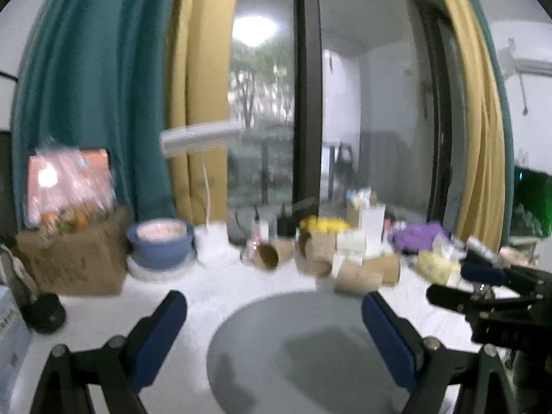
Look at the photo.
distance between the blue bowl seen at [154, 255] and the white desk lamp seen at [215, 250]: 165 millimeters.
the brown paper cup seen at [359, 281] width across: 54 millimeters.
larger camera distance the cardboard box seen at [84, 262] or the blue bowl seen at [154, 255]: The blue bowl.
the white desk lamp seen at [215, 250] z-depth: 570 millimeters.
straight-line distance the cardboard box seen at [84, 262] to the brown paper cup seen at [359, 281]: 516 millimeters.
